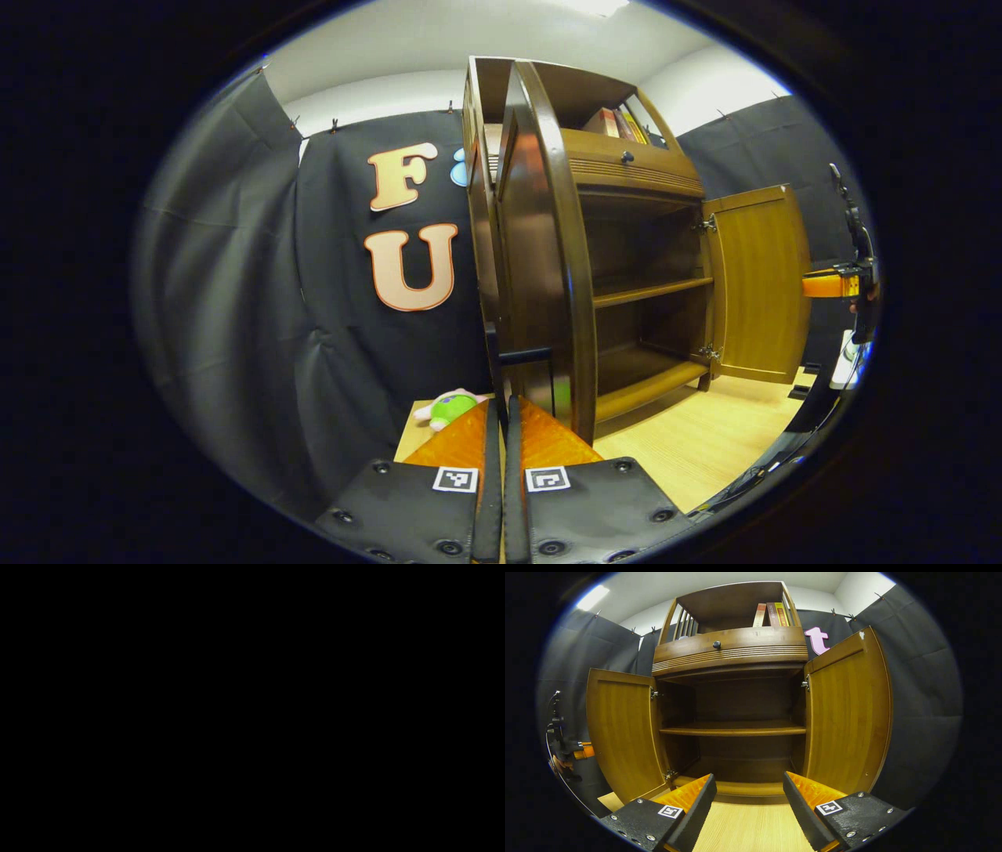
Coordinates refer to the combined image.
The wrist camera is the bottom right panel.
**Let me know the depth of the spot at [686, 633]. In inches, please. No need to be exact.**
~27 in

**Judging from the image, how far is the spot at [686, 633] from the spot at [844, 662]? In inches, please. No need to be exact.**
~34 in

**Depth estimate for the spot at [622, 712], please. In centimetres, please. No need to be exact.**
~30 cm

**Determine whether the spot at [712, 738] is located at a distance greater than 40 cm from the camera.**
Yep

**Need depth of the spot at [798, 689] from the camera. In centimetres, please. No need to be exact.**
~57 cm

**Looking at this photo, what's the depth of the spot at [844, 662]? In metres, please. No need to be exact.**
~0.22 m

